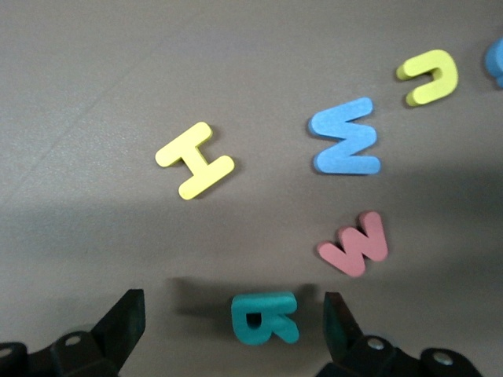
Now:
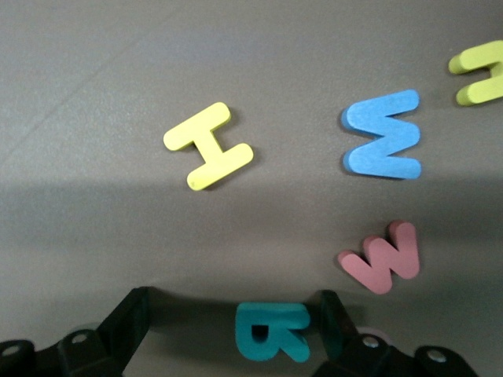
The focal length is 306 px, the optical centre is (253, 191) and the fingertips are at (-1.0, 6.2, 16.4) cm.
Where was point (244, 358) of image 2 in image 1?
[241, 342]
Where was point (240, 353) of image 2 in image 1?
[237, 338]
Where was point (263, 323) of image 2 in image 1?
[256, 311]
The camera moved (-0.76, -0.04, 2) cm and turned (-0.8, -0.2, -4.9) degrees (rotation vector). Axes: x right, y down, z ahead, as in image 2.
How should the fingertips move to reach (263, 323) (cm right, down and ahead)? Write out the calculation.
In image 1: (256, 311)
Lens distortion: small
Corrected for the turn = (256, 311) rotated by (0.8, 0.2, 4.9) degrees = (247, 306)
Shift in y = 306 - 323 = -17 px
Pixels from centre = 306 - 191 = 115 px
Depth = (focal length * move down - pixels from centre * move ahead) / shift = (306 * (-0.04) - 115 * 2) / (-17) = (-12.24 - 230) / (-17) = -242.24 / (-17) = 14.2 cm
Right of the camera = (x - centre x) * depth / focal length = (263 - 253) * 14.2 / 306 = 0.5 cm
Down from the camera = (y - centre y) * depth / focal length = (323 - 191) * 14.2 / 306 = 6.1 cm
From the fingertips = (right, down, depth) - fingertips = (0.5, 6.1, 14.2) - (-1.0, 6.2, 16.4) = (1.5, -0.1, -2.2) cm
Would the fingertips close on that exact spot? yes
